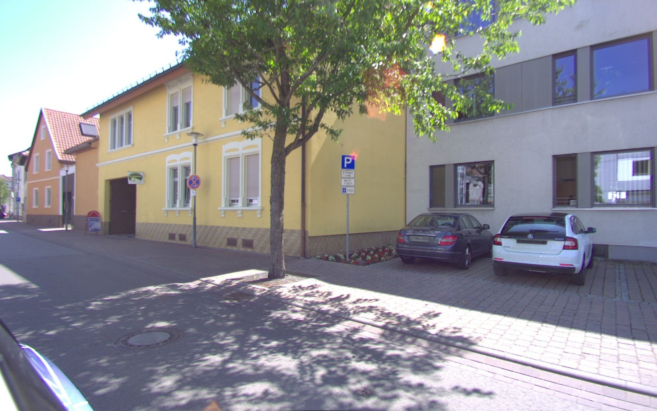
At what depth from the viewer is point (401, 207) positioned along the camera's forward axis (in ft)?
46.9

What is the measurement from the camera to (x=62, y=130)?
29.7 m

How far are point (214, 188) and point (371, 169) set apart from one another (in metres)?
6.12

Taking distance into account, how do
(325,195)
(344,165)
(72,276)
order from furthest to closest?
(344,165), (325,195), (72,276)

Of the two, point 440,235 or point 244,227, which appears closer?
point 440,235

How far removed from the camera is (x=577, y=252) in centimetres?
656

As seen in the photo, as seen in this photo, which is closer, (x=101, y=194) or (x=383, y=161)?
(x=383, y=161)

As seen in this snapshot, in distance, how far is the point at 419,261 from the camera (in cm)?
958

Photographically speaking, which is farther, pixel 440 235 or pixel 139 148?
pixel 139 148

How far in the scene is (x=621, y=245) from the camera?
398 inches

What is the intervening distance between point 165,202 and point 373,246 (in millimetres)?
9879

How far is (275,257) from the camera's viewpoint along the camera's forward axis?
407 inches

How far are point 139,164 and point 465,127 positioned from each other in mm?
15605

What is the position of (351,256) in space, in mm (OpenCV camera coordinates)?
(879, 1547, 10529)

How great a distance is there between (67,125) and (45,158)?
338 centimetres

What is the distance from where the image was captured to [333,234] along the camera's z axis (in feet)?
36.4

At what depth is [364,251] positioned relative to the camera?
1160 cm

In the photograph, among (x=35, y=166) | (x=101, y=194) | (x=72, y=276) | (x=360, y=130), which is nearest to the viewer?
(x=72, y=276)

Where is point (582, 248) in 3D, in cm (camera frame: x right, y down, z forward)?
(502, 82, 662)

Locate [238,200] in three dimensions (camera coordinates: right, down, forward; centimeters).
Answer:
(-319, -15, 1280)

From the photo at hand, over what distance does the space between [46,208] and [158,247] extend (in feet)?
78.0

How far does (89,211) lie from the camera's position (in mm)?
22123

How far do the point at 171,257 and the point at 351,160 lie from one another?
633 centimetres
